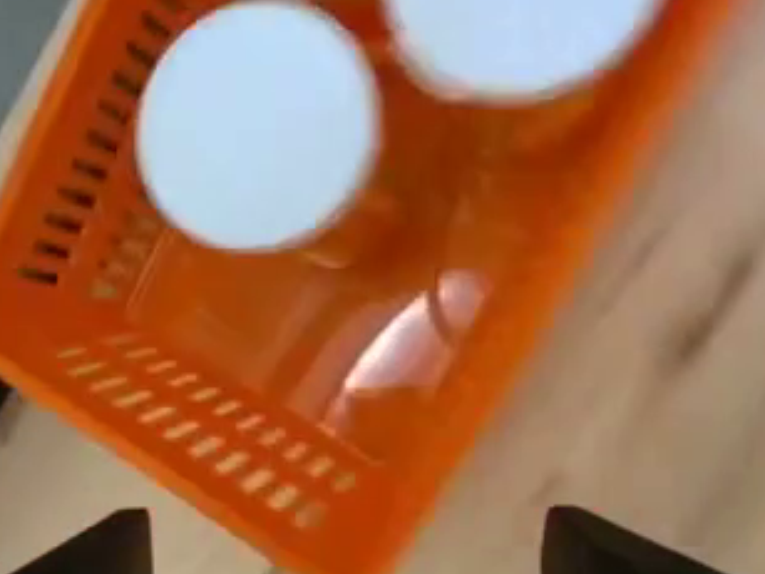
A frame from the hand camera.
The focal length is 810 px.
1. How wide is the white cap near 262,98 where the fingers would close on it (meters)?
0.045 meters
